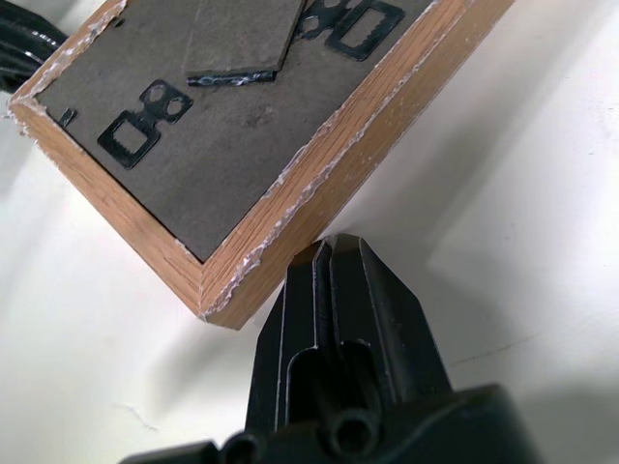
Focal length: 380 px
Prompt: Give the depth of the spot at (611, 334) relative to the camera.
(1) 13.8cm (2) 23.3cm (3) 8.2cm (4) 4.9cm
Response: (3)

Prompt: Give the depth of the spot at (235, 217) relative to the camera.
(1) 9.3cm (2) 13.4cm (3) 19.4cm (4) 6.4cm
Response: (1)

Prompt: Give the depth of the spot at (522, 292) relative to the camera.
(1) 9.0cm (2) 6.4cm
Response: (1)

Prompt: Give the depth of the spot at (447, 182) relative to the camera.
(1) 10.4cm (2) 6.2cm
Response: (1)

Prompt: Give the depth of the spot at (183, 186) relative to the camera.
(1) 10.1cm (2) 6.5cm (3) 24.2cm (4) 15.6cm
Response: (1)

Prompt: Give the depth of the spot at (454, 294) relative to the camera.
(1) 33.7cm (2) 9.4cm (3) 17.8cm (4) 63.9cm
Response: (2)

